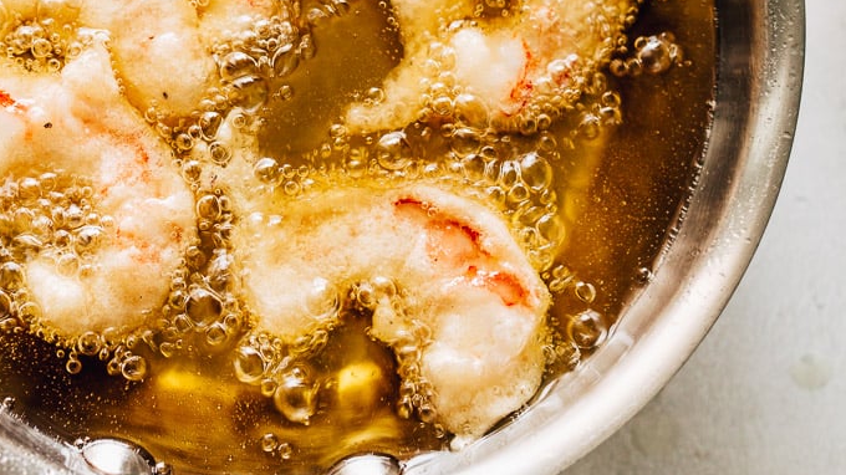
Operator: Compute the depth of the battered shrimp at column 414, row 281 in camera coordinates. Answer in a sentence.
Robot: It's about 336 mm away.
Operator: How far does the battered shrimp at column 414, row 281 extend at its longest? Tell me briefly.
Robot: Best guess, 65 mm.
